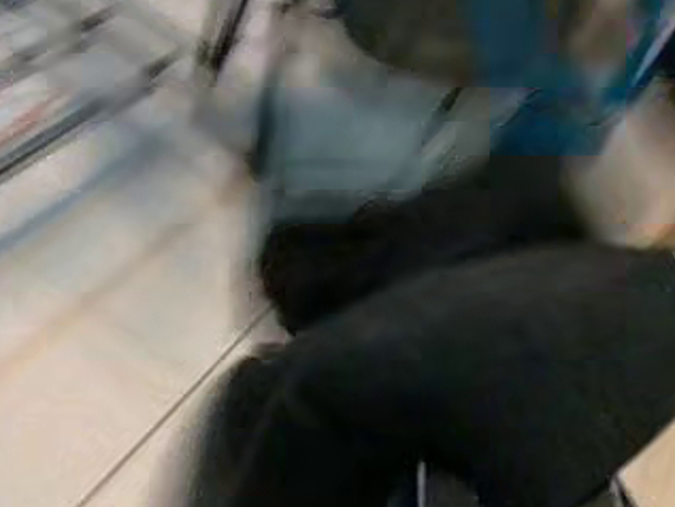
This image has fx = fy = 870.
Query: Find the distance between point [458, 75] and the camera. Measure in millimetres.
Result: About 937 mm from the camera.
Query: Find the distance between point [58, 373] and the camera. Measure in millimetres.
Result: About 988 mm from the camera.
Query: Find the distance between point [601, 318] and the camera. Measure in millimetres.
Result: About 96 mm from the camera.
